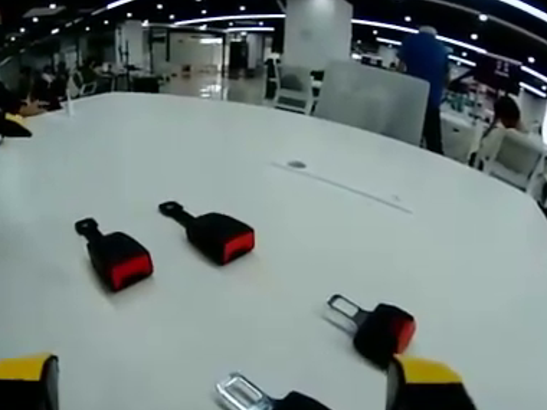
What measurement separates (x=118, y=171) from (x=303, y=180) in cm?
34.3

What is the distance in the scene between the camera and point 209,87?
5.732 meters

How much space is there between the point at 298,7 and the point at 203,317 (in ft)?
20.121

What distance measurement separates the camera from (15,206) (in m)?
0.357

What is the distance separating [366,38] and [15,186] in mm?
7185

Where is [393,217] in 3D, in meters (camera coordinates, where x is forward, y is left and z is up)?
(0.470, -0.198, -0.018)

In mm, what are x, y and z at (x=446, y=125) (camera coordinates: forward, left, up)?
(2446, -1651, 745)

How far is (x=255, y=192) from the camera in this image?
19.26 inches

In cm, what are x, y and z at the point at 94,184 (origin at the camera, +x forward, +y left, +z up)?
(45.2, 30.1, 3.9)

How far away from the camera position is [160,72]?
574.4cm

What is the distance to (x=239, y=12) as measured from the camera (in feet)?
19.321

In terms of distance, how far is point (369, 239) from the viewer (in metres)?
0.402

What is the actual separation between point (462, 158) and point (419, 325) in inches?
110.25

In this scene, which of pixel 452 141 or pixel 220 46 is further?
pixel 220 46

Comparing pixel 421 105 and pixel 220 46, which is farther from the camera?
pixel 220 46

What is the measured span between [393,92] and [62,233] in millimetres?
1143

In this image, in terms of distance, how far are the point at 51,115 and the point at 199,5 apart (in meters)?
6.432

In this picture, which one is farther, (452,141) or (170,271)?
(452,141)

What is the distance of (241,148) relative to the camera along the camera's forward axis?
689mm

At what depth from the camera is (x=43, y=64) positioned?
4.397m

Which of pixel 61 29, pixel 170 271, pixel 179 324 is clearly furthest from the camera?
pixel 61 29

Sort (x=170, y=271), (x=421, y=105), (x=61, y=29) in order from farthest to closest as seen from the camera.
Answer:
1. (x=61, y=29)
2. (x=421, y=105)
3. (x=170, y=271)

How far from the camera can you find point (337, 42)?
5010 mm
